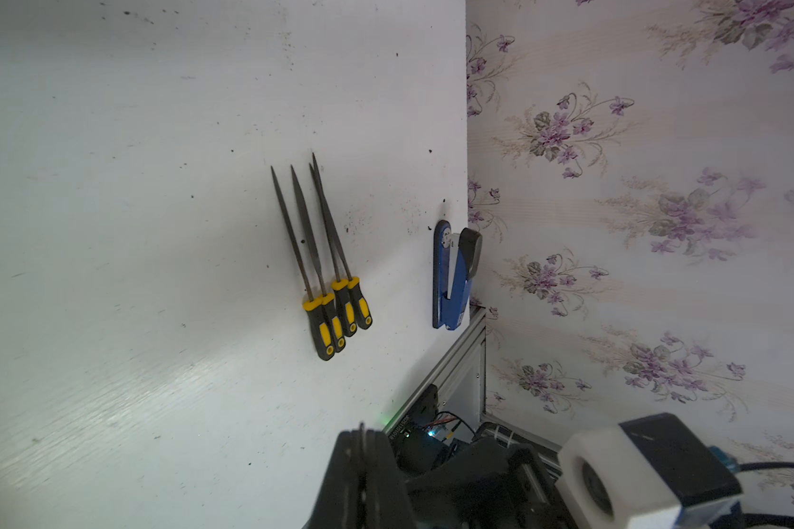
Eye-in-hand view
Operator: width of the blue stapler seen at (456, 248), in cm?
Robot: 5.8 cm
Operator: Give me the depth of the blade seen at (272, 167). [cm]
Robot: 25.5 cm
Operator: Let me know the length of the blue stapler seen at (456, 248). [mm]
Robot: 139 mm
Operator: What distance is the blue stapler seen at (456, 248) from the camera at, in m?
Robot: 0.463 m
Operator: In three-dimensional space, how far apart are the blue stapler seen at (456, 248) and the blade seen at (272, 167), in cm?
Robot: 29.6 cm
